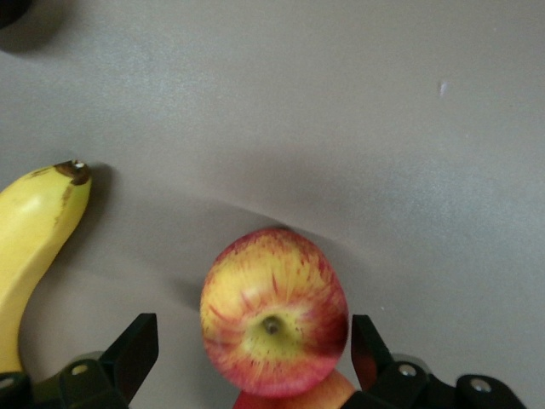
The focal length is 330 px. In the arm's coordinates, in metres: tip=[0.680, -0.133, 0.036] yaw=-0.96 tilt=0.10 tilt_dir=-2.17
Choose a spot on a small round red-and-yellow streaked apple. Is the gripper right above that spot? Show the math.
Small round red-and-yellow streaked apple: at (274, 322)
Spot straight below the gripper: (254, 333)
Gap right in the image ≈ 0.009 m
Gap up in the image ≈ 0.018 m
Image right, in the arm's axes = (cos(yaw), sin(yaw)) = (cos(-0.96), sin(-0.96)) = (0.574, -0.819)
Image up, in the arm's axes = (-sin(yaw), cos(yaw)) = (0.819, 0.574)
Move = gap right × image right + gap up × image up = 0.009 × (0.574, -0.819) + 0.018 × (0.819, 0.574) = (0.020, 0.003) m
New position = tip + move = (0.680, -0.133) + (0.020, 0.003) = (0.700, -0.130) m
Distance to move = √(0.020² + 0.003²) = 0.02022 m
Lined up (within 0.02 m)? 0.02022 ≥ 0.02, so no
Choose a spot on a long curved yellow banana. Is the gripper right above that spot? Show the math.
Long curved yellow banana: at (30, 247)
Spot straight below the gripper: (254, 333)
Gap right in the image ≈ -0.109 m
Gap up in the image ≈ 0.045 m
Image right, in the arm's axes = (cos(yaw), sin(yaw)) = (cos(-0.96), sin(-0.96)) = (0.574, -0.819)
Image up, in the arm's axes = (-sin(yaw), cos(yaw)) = (0.819, 0.574)
Move = gap right × image right + gap up × image up = -0.109 × (0.574, -0.819) + 0.045 × (0.819, 0.574) = (-0.026, 0.115) m
New position = tip + move = (0.680, -0.133) + (-0.026, 0.115) = (0.654, -0.018) m
Distance to move = √((-0.026)² + 0.115²) = 0.118 m
Lined up (within 0.02 m)? 0.118 ≥ 0.02, so no
